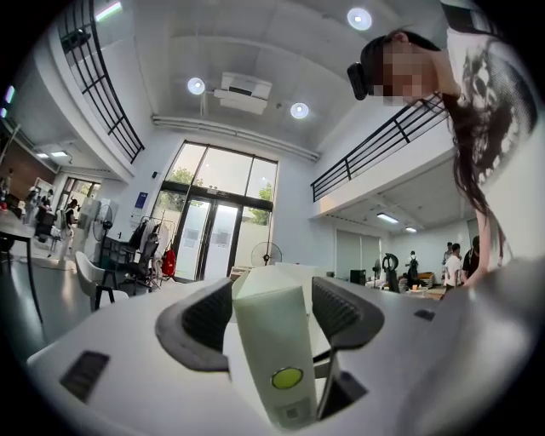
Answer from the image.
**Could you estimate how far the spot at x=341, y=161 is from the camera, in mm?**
~3076 mm

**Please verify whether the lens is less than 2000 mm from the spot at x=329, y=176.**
no

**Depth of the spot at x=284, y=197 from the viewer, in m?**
~3.983 m

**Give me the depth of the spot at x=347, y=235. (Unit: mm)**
~4437 mm

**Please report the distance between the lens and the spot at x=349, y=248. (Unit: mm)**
~4323 mm

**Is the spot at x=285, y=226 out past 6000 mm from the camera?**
no

